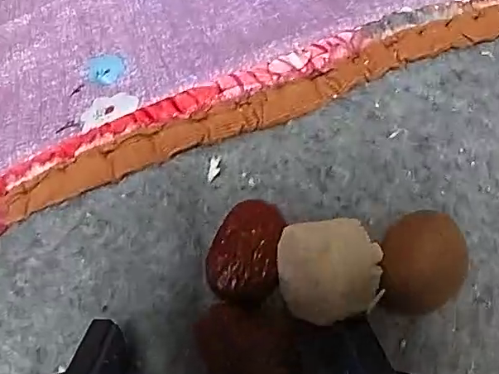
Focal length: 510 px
If some code reports x(the round brown fruit near x=424, y=261) < x(the pale peeled fruit near x=324, y=270) for this photo, which way across the image, right or left, does its x-axis run?
=> left
Which direction, left or right as seen in the image, should the round brown fruit near x=424, y=261 be nudged to get it closer to the pale peeled fruit near x=324, y=270?
=> left
Moving the purple floral cloth near x=88, y=13 which way, left or right, would make it more off-centre in the picture?
=> left
